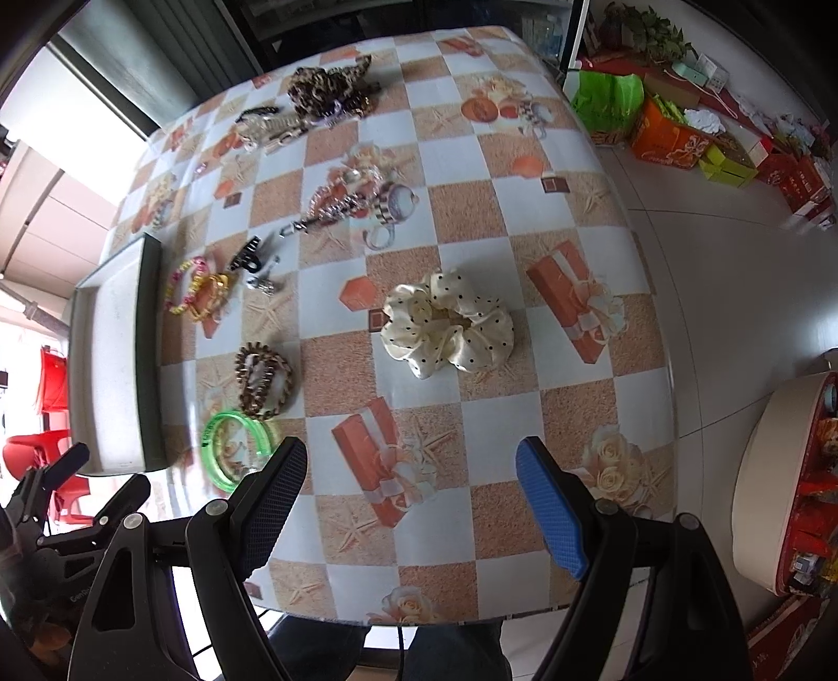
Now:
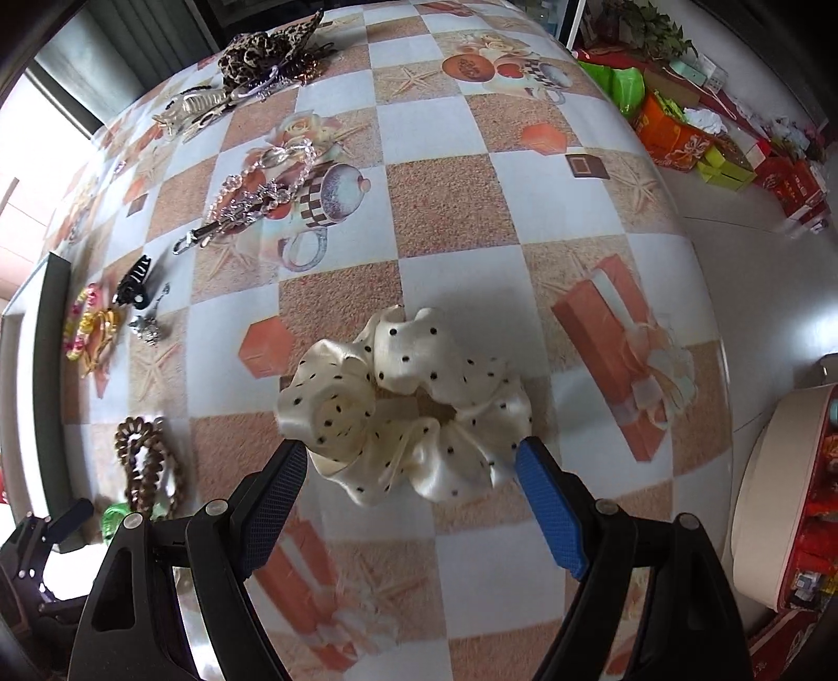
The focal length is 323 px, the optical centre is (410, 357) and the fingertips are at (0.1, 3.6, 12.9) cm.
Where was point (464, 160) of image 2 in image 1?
[476, 183]
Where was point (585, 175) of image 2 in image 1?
[552, 191]
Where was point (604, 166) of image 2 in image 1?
[567, 183]
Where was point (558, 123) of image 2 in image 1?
[538, 155]
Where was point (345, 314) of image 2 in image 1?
[408, 274]
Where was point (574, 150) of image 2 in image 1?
[547, 174]
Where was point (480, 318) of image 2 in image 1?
[484, 276]
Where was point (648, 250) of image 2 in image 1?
[592, 237]
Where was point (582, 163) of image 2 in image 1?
[551, 183]
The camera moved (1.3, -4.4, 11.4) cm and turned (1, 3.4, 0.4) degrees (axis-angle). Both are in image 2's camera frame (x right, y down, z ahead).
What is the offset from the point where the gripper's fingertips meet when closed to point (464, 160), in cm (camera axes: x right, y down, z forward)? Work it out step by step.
In image 1: (476, 183)
Lens distortion: too large to triangulate
Estimated depth ~ 16.2 cm
Right of the camera ~ 3.2 cm
Down from the camera ~ -11.6 cm
Offset = (right, down, depth) - fingertips = (3.2, -11.6, 16.2) - (0.1, 3.6, 12.9) = (3.1, -15.2, 3.3) cm
Between the fingers? no
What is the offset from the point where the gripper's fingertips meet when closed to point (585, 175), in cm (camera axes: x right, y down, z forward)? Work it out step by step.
In image 1: (552, 191)
Lens distortion: too large to triangulate
Estimated depth ~ 15.0 cm
Right of the camera ~ 10.5 cm
Down from the camera ~ -11.0 cm
Offset = (right, down, depth) - fingertips = (10.5, -11.0, 15.0) - (0.1, 3.6, 12.9) = (10.4, -14.6, 2.1) cm
Between the fingers? no
